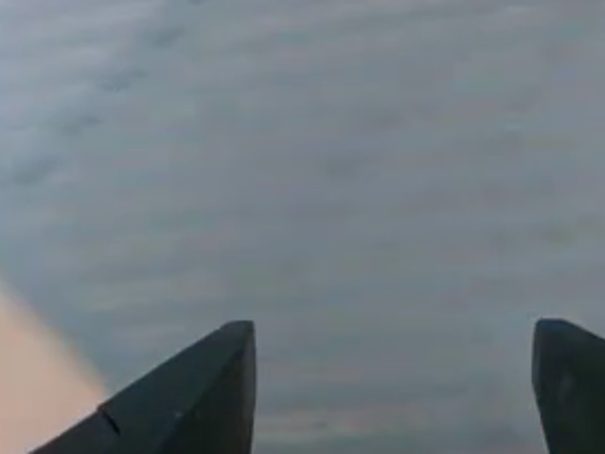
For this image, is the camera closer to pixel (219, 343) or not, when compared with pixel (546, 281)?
yep
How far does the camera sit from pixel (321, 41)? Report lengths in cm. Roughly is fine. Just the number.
34
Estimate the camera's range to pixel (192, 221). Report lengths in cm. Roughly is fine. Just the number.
32
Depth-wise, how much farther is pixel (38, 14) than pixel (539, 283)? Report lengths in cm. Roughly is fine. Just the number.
9
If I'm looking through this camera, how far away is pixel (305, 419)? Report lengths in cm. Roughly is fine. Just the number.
28
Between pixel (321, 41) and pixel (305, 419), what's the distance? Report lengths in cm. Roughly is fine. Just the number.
17
